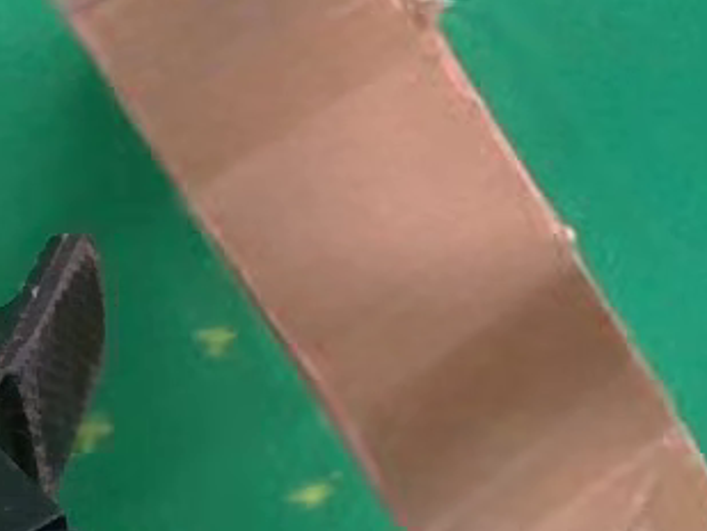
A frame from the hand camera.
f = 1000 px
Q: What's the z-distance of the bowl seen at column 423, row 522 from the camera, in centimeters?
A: bowl not visible
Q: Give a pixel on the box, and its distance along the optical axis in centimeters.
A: column 344, row 152, 18.4 cm
